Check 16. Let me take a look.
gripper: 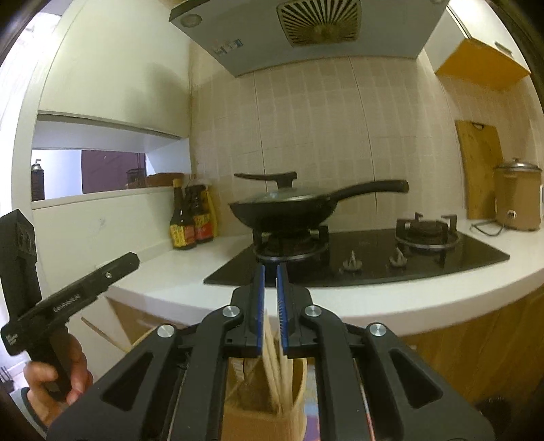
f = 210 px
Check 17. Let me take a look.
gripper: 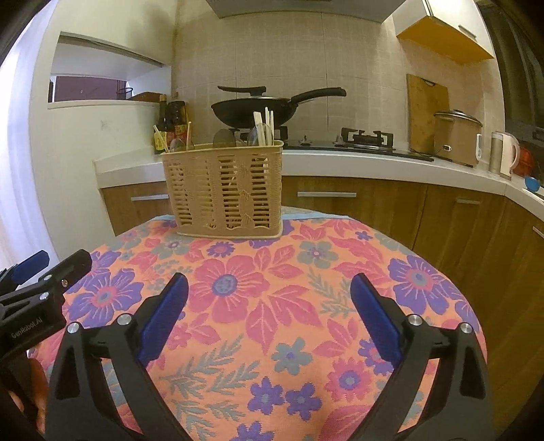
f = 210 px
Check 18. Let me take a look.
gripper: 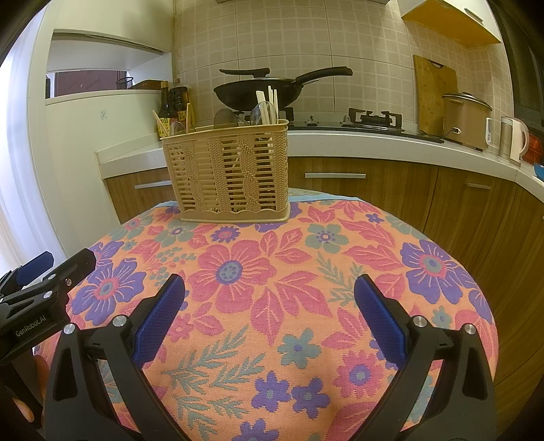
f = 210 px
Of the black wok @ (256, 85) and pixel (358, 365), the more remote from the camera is the black wok @ (256, 85).
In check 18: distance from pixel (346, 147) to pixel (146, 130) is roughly 0.786 m
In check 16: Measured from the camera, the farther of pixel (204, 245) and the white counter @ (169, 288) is pixel (204, 245).
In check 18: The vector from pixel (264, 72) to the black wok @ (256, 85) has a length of 0.148 m.
